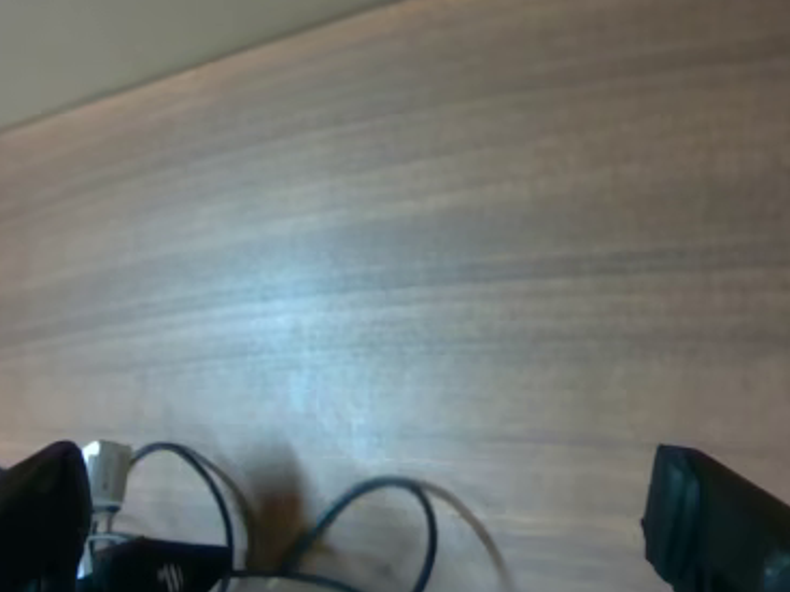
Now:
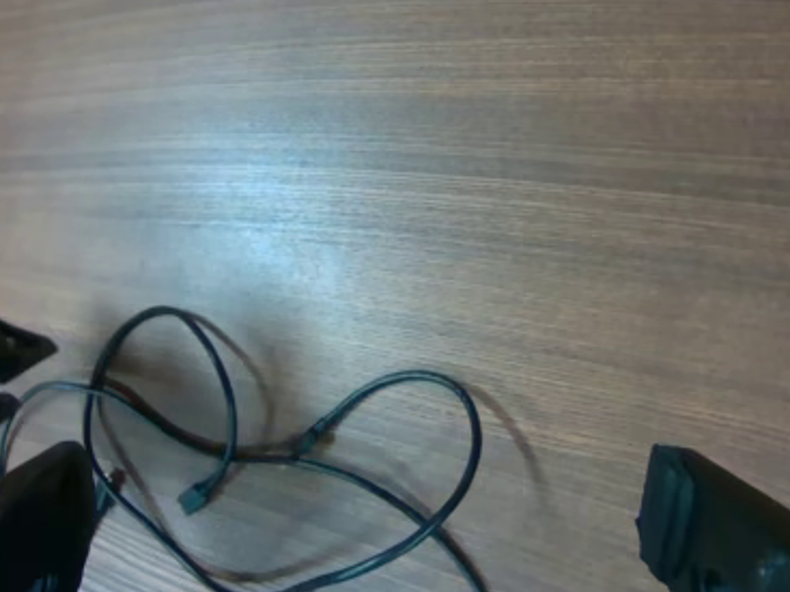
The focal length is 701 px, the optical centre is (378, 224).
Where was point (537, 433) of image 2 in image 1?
[494, 520]
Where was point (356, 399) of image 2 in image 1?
[332, 511]
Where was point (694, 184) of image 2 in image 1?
[592, 265]
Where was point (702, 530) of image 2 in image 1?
on the gripper
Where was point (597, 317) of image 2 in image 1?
[530, 400]
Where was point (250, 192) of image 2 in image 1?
[222, 332]
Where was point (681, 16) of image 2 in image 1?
[557, 119]
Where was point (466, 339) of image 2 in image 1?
[420, 439]
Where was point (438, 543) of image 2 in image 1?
out of view
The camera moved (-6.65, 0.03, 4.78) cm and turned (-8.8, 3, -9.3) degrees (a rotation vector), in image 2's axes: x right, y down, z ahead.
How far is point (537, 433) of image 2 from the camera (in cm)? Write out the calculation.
Same point in image 1: (494, 520)
Lens distortion: small
Corrected for the turn = (494, 520) rotated by (8.8, -3, 9.3) degrees = (414, 410)
Shift in x = 414 − 537 = -123 px
Pixels from centre = 414 − 378 = 36 px
Depth = (focal length × move right − pixels from centre × move ahead) ÷ shift = (701 × (-6.65) − 36 × 4.78) ÷ (-123) = (-4661.65 − 172.08) ÷ (-123) = -4833.73 ÷ (-123) = 39.3 cm
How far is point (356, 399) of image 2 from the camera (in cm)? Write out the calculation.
Same point in image 1: (332, 511)
Lens distortion: small
Corrected for the turn = (332, 511) rotated by (8.8, -3, 9.3) degrees = (263, 380)
Shift in x = 263 − 356 = -93 px
Pixels from centre = 263 − 378 = -115 px
Depth = (focal length × move right − pixels from centre × move ahead) ÷ shift = (701 × (-6.65) − (-115) × 4.78) ÷ (-93) = (-4661.65 − (-549.7)) ÷ (-93) = -4111.95 ÷ (-93) = 44.2 cm
